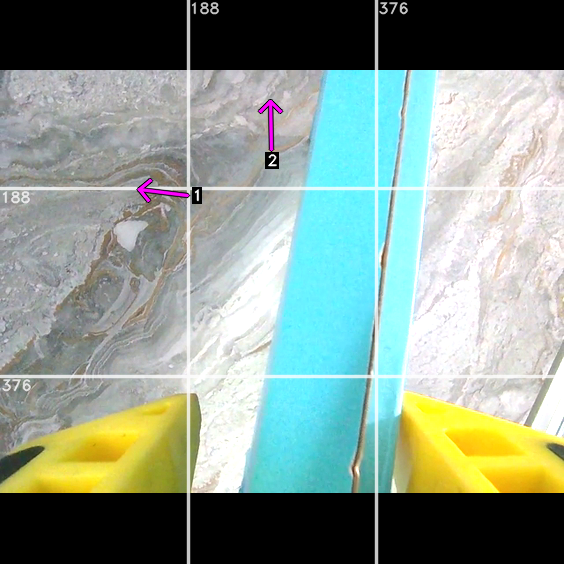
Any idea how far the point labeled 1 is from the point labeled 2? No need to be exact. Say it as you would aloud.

eleven centimetres

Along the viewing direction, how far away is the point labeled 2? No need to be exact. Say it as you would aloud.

twenty-three centimetres

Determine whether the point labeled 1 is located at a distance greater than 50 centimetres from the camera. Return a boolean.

false

